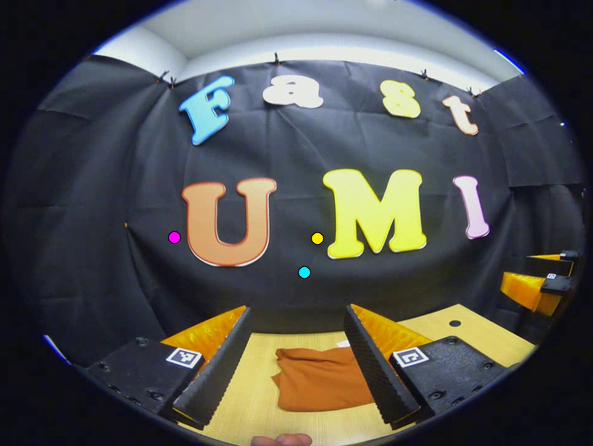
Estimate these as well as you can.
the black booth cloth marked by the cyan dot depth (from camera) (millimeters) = 530
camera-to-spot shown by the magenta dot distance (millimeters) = 528
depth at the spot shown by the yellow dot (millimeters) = 533
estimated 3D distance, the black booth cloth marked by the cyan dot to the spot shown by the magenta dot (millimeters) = 413
